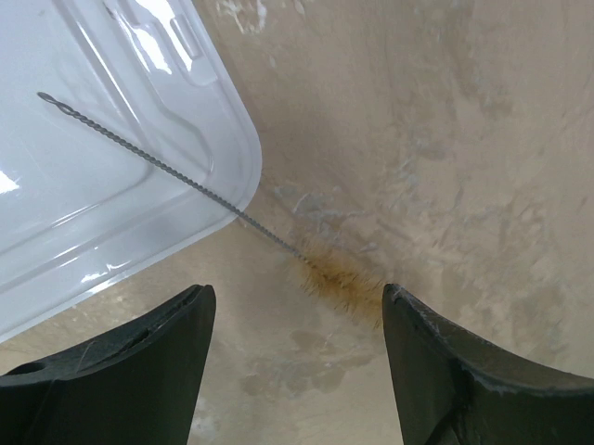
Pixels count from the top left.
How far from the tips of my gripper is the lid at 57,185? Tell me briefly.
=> 100 millimeters, roughly.
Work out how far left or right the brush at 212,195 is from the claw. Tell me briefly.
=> 36 millimeters to the left, approximately.
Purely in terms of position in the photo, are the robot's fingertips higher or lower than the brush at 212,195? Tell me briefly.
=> The robot's fingertips are lower in the photo.
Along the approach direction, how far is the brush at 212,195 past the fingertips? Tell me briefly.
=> About 39 millimeters.
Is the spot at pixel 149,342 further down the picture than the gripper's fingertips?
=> Yes.
